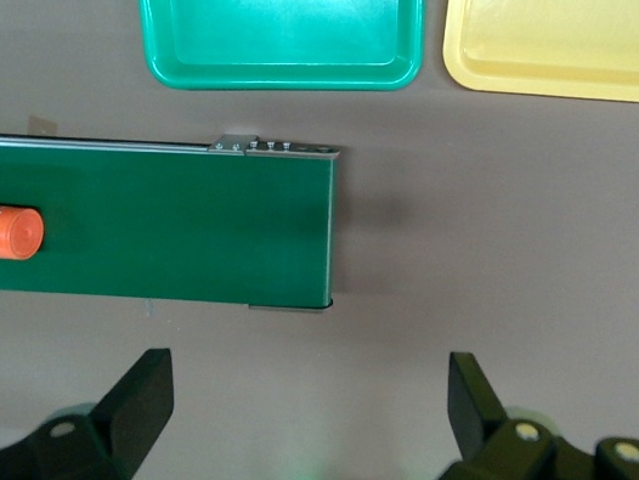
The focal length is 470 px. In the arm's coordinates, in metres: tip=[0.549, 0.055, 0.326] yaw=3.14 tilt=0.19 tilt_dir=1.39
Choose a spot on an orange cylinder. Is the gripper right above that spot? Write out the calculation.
Orange cylinder: pixel (0, 232)
Spot straight below the gripper: (342, 155)
Offset right in the image ≈ -0.292 m
Offset up in the image ≈ -0.044 m
Image right, in the arm's axes = (cos(yaw), sin(yaw)) = (cos(3.14), sin(3.14)) = (-1.000, 0.002)
Image up, in the arm's axes = (-sin(yaw), cos(yaw)) = (-0.002, -1.000)
Move = offset right * image right + offset up * image up = -0.292 * (-1.000, 0.002) + (-0.044) * (-0.002, -1.000) = (0.292, 0.043) m
Goal = tip + move = (0.549, 0.055) + (0.292, 0.043) = (0.841, 0.098) m
Length of the move = sqrt(0.292^2 + 0.043^2) = 0.295 m
Lined up (within 0.02 m)? 0.295 >= 0.02, so no
